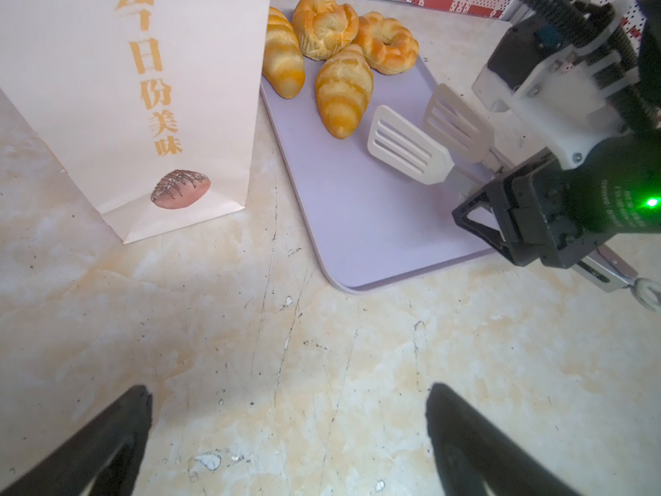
1. Give me the depth of the lilac tray. Use m. Just the number.
0.299
2. The croissant at <345, 82> — how wide is it in reality in m? Just the number.
0.073
3. Distance of the lilac tray at <384, 231> relative to the bun at <325, 22> in m? Just the number.
0.255
4. Depth comparison between the bun at <325, 22> and the cream paper bag: which is farther?
bun
5. What's the straight distance from the cream paper bag at <126, 71> over to the croissant at <345, 82> in m? Just the number.
0.248
